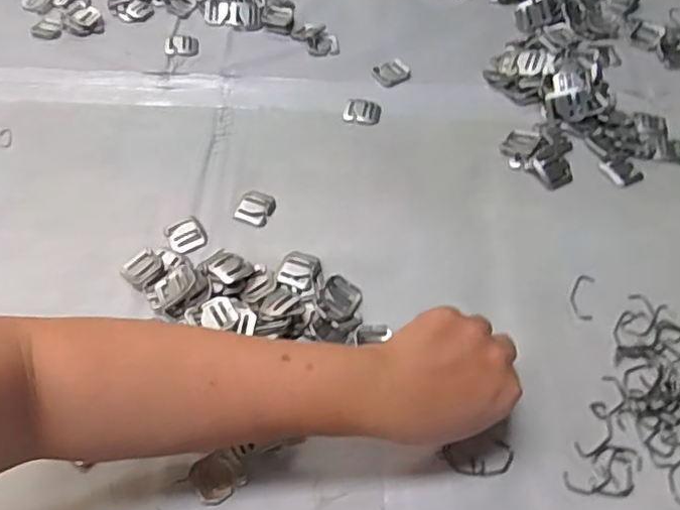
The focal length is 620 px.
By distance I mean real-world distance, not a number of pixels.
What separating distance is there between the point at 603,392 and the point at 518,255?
126 millimetres

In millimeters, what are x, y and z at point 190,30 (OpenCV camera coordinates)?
(-170, -255, 699)

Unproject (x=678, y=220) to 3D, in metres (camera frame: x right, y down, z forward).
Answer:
(0.291, -0.029, 0.562)

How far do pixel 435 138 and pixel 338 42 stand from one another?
169 millimetres

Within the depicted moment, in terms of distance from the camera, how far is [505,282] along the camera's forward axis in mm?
508

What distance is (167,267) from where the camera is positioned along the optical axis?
490mm

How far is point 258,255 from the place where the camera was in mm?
506

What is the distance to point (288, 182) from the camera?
56.1cm

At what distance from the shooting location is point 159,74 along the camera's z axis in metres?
0.645

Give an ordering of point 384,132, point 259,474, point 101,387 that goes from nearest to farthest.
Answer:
point 101,387 → point 259,474 → point 384,132

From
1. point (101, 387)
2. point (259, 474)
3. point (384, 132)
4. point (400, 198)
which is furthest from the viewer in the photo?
point (384, 132)

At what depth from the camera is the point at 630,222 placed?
0.557 metres

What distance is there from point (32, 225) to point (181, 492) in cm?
27.7

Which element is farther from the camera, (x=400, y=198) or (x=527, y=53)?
(x=527, y=53)

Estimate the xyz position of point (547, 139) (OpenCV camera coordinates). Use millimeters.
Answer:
(193, -108, 602)

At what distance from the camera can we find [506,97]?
64.8cm

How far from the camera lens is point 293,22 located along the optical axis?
0.705 metres

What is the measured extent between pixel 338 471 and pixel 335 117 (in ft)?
1.148

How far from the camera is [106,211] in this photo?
0.535 meters

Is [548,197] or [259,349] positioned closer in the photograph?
[259,349]

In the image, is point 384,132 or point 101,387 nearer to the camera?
point 101,387

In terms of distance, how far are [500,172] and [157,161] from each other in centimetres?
31.8

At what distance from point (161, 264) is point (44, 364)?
0.627 ft
